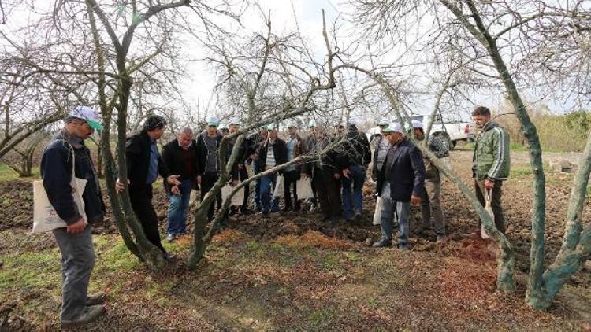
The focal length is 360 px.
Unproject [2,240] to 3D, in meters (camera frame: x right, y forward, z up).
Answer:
(-4.46, 5.52, -1.13)

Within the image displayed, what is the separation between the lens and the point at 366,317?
2992 millimetres

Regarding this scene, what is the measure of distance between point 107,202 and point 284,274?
596 centimetres

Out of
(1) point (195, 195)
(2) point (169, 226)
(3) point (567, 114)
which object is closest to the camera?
(3) point (567, 114)

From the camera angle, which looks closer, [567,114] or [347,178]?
[567,114]

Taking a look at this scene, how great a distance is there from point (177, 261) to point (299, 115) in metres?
2.06

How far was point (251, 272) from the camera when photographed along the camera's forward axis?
151 inches

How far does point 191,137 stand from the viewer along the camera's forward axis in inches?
210

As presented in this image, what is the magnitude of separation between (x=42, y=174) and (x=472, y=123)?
453cm

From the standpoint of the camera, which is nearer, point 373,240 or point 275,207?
point 373,240

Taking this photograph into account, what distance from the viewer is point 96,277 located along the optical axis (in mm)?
3809

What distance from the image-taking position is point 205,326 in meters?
2.95

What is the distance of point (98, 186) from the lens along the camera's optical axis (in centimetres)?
353

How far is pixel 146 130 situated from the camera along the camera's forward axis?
4.17 meters

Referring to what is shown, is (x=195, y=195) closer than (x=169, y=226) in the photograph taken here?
No

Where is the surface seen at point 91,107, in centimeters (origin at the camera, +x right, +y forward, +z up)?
(-163, 289, 47)

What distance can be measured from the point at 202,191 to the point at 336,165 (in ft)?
7.30

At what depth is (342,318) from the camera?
2994 millimetres

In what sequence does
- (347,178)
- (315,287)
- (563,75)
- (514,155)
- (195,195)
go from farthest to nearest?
(514,155)
(195,195)
(347,178)
(315,287)
(563,75)

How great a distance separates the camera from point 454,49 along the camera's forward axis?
295 centimetres

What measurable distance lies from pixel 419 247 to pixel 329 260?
1.36 m

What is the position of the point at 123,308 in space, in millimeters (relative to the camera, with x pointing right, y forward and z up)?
(-1519, 3193, -1262)

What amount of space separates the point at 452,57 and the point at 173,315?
127 inches
